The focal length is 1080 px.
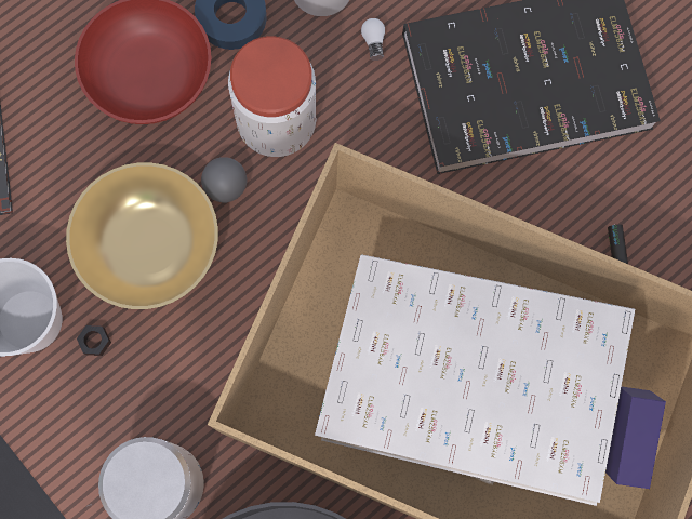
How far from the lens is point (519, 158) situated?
1.046 meters

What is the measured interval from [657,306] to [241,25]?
47.5 cm

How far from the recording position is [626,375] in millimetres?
1000

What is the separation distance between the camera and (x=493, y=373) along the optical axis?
0.888 m

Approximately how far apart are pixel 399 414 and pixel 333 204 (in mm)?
235

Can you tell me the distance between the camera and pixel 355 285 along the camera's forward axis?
3.042 feet

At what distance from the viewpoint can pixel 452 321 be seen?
0.906 metres

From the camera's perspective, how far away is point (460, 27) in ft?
3.440

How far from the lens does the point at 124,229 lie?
101.8cm

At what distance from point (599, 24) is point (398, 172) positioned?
0.954ft

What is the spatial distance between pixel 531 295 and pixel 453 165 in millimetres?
183

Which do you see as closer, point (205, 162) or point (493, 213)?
point (493, 213)

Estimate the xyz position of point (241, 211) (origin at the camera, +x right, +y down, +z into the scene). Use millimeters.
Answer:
(-100, -46, 1029)

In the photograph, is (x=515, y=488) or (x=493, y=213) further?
(x=515, y=488)

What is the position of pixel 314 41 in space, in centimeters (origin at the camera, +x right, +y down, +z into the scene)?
(-3.2, -21.6, 106.8)

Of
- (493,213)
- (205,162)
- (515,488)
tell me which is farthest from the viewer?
(205,162)

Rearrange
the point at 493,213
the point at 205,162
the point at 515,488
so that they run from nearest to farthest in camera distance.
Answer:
the point at 493,213, the point at 515,488, the point at 205,162

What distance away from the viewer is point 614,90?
3.405 ft

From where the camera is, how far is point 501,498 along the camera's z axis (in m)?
0.973

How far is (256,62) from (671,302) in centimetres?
41.6

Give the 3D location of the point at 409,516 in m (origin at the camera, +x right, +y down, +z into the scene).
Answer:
(0.057, 0.232, 0.971)

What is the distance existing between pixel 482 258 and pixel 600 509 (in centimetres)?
25.3
